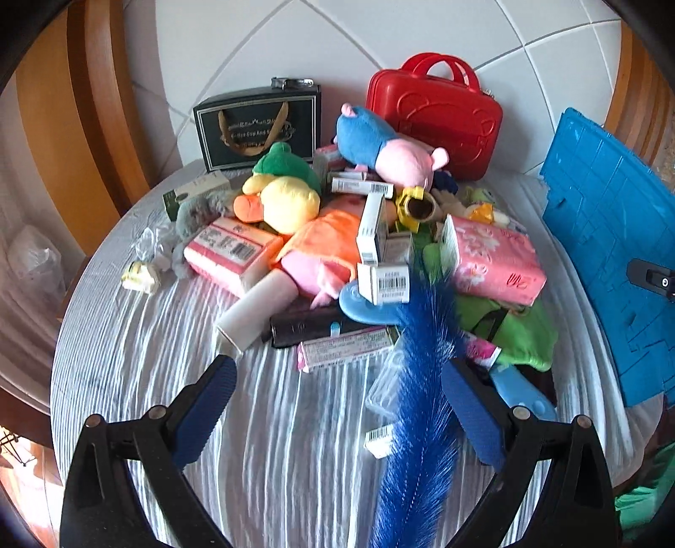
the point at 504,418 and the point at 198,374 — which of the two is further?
the point at 198,374

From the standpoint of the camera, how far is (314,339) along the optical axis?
0.245 metres

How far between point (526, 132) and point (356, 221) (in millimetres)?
675

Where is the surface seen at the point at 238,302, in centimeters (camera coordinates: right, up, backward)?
(-10.2, -1.8, -25.2)

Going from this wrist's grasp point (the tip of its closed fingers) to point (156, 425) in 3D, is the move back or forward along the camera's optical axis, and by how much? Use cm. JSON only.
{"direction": "back", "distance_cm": 7.4}

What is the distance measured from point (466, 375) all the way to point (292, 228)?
0.815ft

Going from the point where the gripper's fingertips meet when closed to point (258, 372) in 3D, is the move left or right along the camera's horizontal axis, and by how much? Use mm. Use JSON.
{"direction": "left", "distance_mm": 77}

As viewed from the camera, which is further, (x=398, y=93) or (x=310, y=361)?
(x=398, y=93)

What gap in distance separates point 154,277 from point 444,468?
0.382 meters

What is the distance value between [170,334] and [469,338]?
30.9 cm

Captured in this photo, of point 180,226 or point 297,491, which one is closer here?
point 297,491

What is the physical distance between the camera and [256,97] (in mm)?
373

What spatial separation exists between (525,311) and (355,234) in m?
0.208

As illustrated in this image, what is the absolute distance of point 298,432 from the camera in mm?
203

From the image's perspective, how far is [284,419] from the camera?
0.686 feet

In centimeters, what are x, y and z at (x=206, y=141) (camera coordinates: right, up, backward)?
(-27.2, 29.7, -42.9)

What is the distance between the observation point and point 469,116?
0.365 meters

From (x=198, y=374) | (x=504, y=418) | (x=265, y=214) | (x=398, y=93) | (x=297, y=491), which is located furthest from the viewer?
(x=398, y=93)

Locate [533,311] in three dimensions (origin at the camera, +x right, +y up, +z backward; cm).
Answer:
(21.8, -2.9, -22.9)

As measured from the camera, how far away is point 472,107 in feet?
1.149

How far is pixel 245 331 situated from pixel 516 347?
0.859 feet

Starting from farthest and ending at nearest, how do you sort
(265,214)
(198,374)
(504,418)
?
(265,214)
(198,374)
(504,418)

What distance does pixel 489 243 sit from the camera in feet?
0.757

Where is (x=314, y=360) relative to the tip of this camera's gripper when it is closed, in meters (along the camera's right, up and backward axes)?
(-0.022, -0.036, -0.104)

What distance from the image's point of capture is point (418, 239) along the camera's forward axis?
304 millimetres

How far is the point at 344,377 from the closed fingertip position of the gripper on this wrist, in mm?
120

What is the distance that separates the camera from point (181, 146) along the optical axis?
50.9 centimetres
